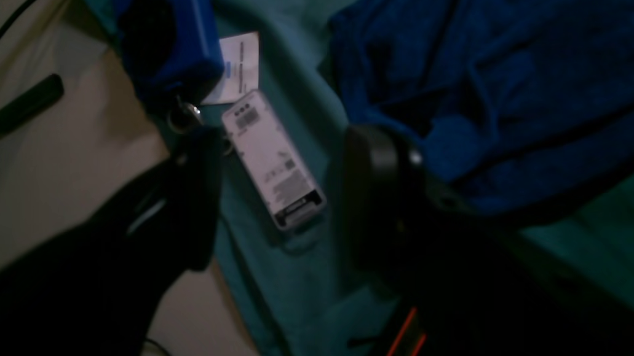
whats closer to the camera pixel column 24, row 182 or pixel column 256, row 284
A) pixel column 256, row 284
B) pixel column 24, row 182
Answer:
A
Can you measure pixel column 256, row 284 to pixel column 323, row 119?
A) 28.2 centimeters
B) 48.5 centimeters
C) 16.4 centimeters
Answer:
C
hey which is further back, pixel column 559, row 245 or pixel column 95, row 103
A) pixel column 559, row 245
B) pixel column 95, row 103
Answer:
B
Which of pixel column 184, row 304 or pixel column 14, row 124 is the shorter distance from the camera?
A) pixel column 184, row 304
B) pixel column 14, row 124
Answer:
A
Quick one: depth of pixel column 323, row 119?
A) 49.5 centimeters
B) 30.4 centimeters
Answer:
B
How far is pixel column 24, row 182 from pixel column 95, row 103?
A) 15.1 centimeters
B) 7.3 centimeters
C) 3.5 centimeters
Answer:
A
